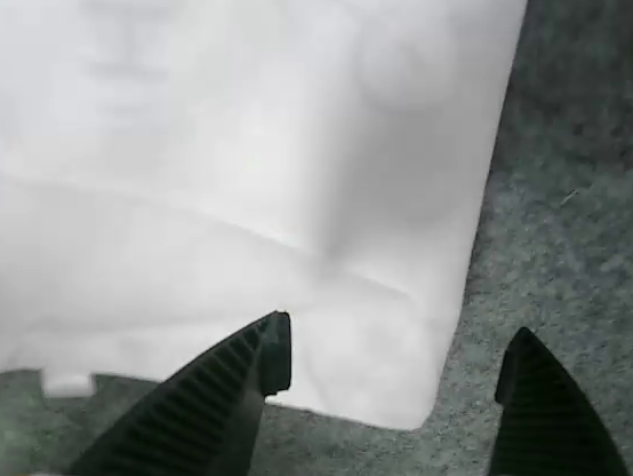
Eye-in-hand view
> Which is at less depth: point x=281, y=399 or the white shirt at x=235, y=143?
The white shirt at x=235, y=143.
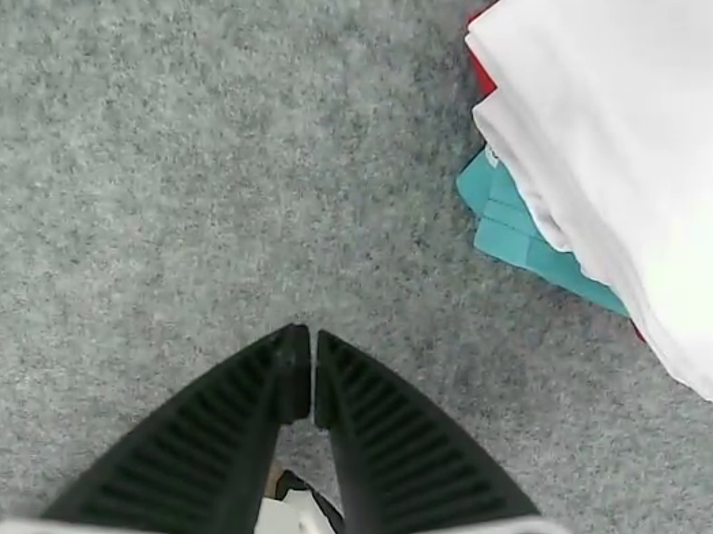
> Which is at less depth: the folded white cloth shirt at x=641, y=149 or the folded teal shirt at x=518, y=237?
The folded white cloth shirt.
